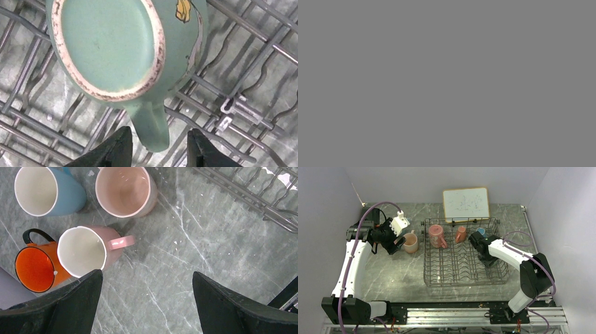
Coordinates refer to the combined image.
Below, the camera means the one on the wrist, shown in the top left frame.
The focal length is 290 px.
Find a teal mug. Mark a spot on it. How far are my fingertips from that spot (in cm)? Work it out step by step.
Where the fingertips would meet: pixel (164, 132), depth ~ 14.9 cm
Teal mug: pixel (123, 26), depth ~ 10.0 cm
Ahead = object depth - fingertip depth = 10.0 - 14.9 = -4.9 cm
Right of the fingertips ~ -1.3 cm
Down from the fingertips ~ -4.2 cm
Straight-line distance = sqrt(ahead**2 + right**2 + down**2) = sqrt((-4.9)**2 + (-1.3)**2 + (-4.2)**2) = 6.6 cm
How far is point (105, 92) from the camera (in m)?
0.113
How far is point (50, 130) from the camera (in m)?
0.194
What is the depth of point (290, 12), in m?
0.178
